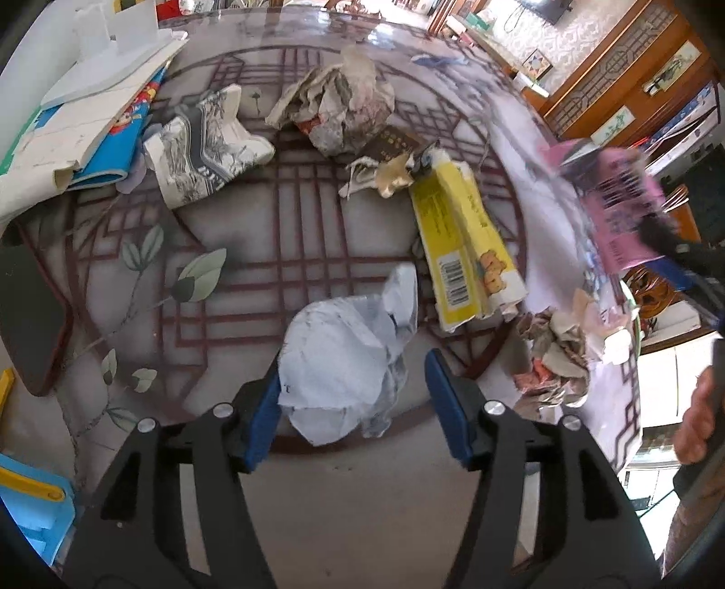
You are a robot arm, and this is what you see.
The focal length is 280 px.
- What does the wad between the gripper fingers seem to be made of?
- It seems to be made of thin, crumpled white paper.
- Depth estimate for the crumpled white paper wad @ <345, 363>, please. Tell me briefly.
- Somewhere near 4.0 inches.
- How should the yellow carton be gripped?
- Gently, so it isn't crushed.
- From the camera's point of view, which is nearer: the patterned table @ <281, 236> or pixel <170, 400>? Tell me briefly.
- Pixel <170, 400>, by the look of it.
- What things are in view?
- Crumpled papers, a yellow carton, a pink package, stacked papers, a patterned table, gripper fingers.
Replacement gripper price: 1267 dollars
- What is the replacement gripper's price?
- The replacement gripper costs 1267 dollars.
